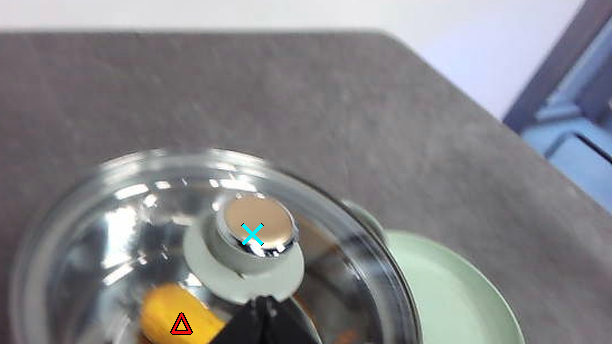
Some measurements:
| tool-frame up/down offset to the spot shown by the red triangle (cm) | down: 9.9 |
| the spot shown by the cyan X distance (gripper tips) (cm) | 13.5 |
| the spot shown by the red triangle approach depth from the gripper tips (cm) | 14.8 |
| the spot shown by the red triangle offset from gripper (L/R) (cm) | left: 4.8 |
